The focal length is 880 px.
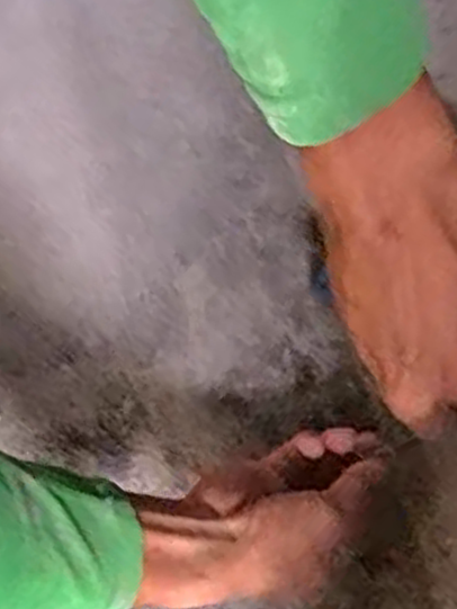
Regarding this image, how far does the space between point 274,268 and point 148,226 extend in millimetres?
95

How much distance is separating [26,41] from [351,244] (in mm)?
431

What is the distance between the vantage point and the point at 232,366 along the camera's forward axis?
59.6 cm

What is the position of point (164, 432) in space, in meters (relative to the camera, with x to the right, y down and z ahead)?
(-0.043, 0.084, 0.575)

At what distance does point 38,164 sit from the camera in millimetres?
642

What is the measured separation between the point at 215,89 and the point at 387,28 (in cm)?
40.5

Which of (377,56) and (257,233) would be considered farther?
(257,233)

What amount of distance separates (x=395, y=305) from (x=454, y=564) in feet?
0.85

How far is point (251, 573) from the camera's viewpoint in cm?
45.2

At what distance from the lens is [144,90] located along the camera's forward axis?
2.208 ft

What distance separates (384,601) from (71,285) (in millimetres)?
287

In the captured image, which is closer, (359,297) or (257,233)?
(359,297)

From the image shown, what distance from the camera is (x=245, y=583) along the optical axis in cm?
45.1

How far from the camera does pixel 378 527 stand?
0.55m

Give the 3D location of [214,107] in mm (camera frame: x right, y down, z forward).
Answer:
(-12, -150, 671)

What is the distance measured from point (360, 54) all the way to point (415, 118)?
1.63 inches

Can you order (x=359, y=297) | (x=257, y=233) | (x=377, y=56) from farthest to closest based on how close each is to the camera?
1. (x=257, y=233)
2. (x=359, y=297)
3. (x=377, y=56)

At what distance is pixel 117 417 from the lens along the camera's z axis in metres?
0.58

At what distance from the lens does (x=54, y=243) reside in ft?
2.03

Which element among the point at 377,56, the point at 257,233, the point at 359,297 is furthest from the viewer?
the point at 257,233

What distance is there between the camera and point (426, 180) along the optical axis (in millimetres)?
331

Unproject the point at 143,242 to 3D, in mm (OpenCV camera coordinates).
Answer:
(-62, -45, 627)

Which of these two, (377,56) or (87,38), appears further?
(87,38)
